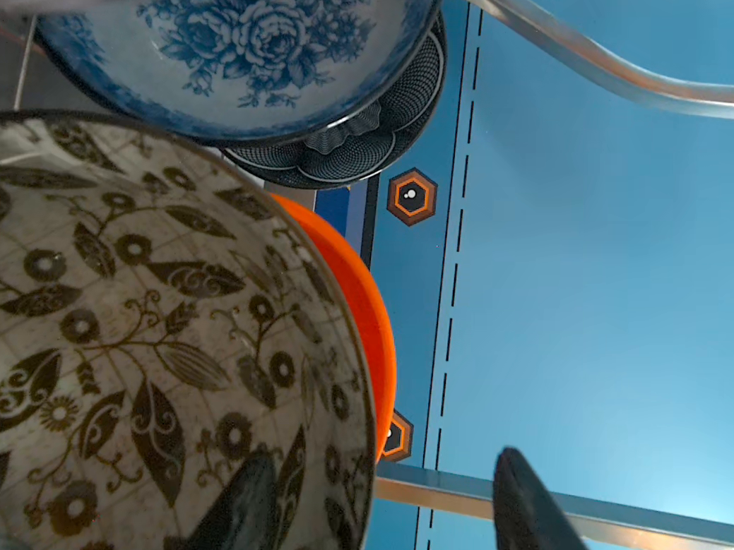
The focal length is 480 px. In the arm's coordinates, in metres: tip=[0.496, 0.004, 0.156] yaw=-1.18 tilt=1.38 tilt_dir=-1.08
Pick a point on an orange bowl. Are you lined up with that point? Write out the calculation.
Orange bowl: pixel (362, 287)
Spot straight below the gripper: (340, 468)
Gap right in the picture: about 0.061 m
Gap up in the picture: about 0.004 m
Picture right, in the arm's axes = (cos(yaw), sin(yaw)) = (cos(-1.18), sin(-1.18)) = (0.381, -0.925)
Picture up, in the arm's axes = (-sin(yaw), cos(yaw)) = (0.925, 0.381)
Move = gap right * picture right + gap up * picture up = 0.061 * (0.381, -0.925) + 0.004 * (0.925, 0.381) = (0.027, -0.055) m
Target = tip + move = (0.496, 0.004) + (0.027, -0.055) = (0.523, -0.051) m
Distance to move = sqrt(0.027^2 + (-0.055)^2) = 0.061 m
Lined up (within 0.02 m)? 0.061 >= 0.02, so no
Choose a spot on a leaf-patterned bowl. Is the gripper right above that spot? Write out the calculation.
Leaf-patterned bowl: pixel (112, 325)
Spot straight below the gripper: (340, 468)
Gap right in the picture: about 0.023 m (measured parallel to the ground, though from here the point appears left of the landing spot)
Gap up in the picture: about 0.007 m
Picture right, in the arm's axes = (cos(yaw), sin(yaw)) = (cos(-1.18), sin(-1.18)) = (0.381, -0.925)
Picture up, in the arm's axes = (-sin(yaw), cos(yaw)) = (0.925, 0.381)
Move = gap right * picture right + gap up * picture up = 0.023 * (0.381, -0.925) + 0.007 * (0.925, 0.381) = (0.015, -0.019) m
Target = tip + move = (0.496, 0.004) + (0.015, -0.019) = (0.511, -0.015) m
Distance to move = sqrt(0.015^2 + (-0.019)^2) = 0.024 m
Lined up (within 0.02 m)? 0.024 >= 0.02, so no
